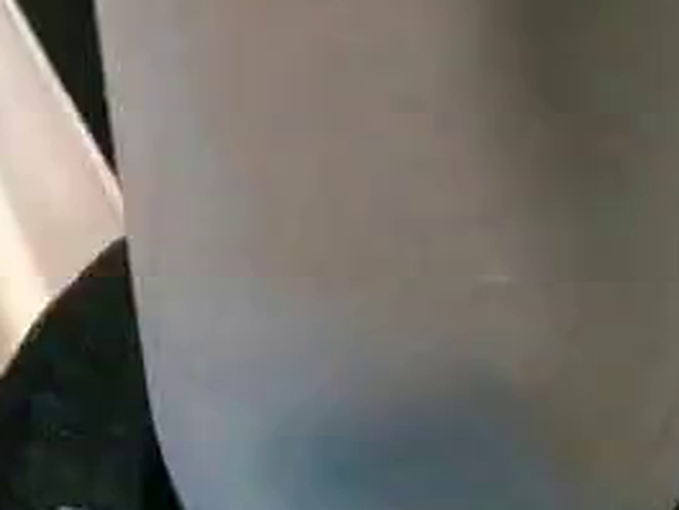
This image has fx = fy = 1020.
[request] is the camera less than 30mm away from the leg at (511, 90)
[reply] no
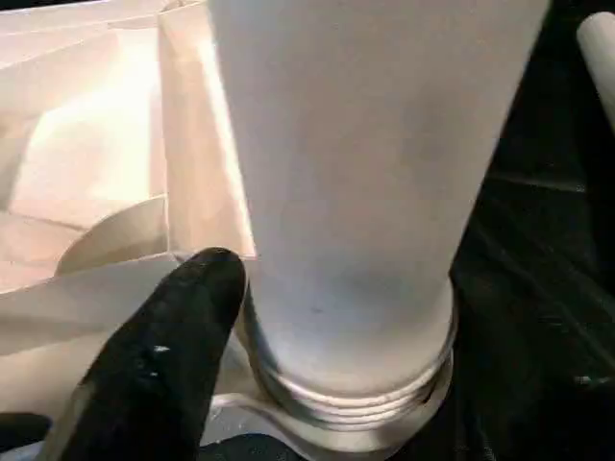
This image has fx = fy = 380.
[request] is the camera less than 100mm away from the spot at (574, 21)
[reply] no
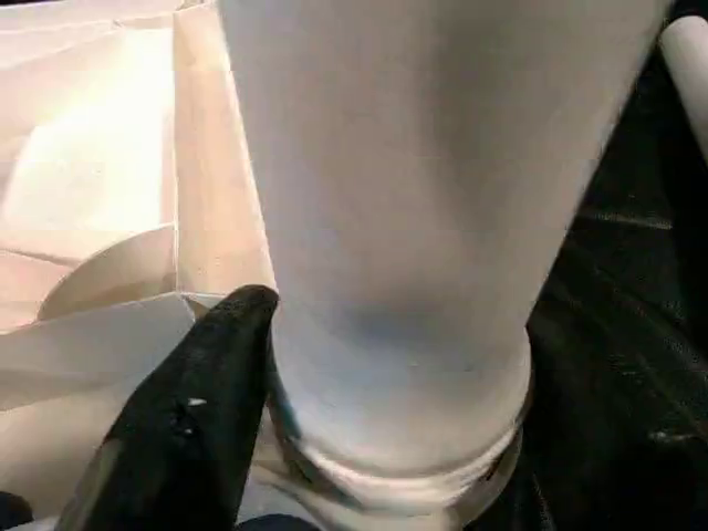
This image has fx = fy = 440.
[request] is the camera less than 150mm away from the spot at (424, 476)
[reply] yes
